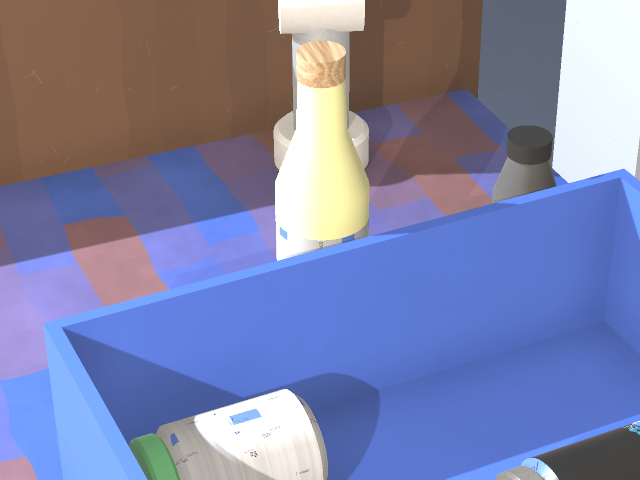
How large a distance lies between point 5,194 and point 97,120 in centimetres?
9.5

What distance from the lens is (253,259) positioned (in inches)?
45.81

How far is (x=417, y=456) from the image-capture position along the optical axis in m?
0.972

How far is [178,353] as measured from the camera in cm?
93.8

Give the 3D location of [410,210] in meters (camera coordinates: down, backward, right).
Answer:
(-0.023, -1.220, 0.071)

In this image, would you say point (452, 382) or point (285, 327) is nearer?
point (285, 327)

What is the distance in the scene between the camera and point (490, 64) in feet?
10.840

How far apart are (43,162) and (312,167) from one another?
0.375 meters

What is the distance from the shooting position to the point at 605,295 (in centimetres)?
107.8

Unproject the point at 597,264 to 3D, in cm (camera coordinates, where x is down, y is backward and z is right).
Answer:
(1.7, -105.9, 18.9)

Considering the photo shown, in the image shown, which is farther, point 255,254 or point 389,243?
point 255,254

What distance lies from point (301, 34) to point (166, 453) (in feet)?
1.417

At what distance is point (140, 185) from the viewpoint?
1.255 meters

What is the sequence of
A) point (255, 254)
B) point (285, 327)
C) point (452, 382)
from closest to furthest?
point (285, 327) < point (452, 382) < point (255, 254)

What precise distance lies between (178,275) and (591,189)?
0.315 metres

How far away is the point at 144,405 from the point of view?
94.7 centimetres

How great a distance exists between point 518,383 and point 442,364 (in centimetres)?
5.2

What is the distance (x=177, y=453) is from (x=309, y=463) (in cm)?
7.7

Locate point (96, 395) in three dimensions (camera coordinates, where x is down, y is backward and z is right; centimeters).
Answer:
(8.4, -83.9, -12.0)

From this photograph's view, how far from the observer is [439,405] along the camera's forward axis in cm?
101.4

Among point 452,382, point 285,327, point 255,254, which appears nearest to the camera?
point 285,327

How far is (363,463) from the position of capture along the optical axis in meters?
0.967
